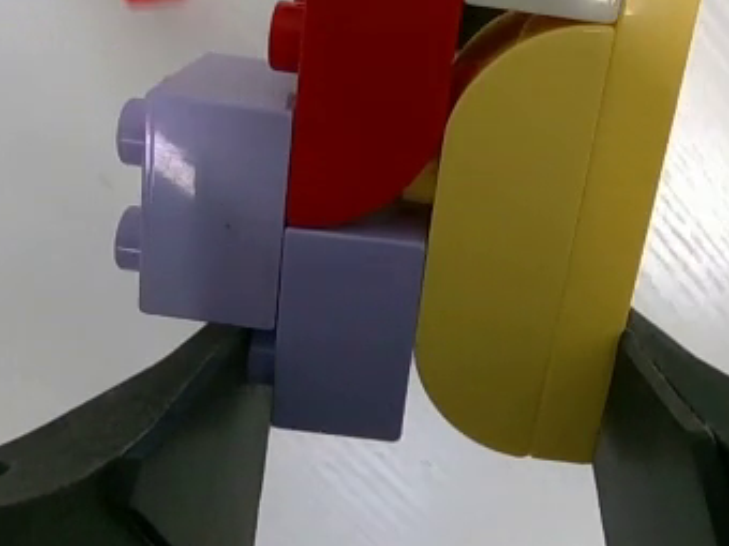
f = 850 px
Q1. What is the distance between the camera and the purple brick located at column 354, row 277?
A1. 11.4 centimeters

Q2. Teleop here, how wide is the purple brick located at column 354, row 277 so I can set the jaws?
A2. 1.9 centimeters

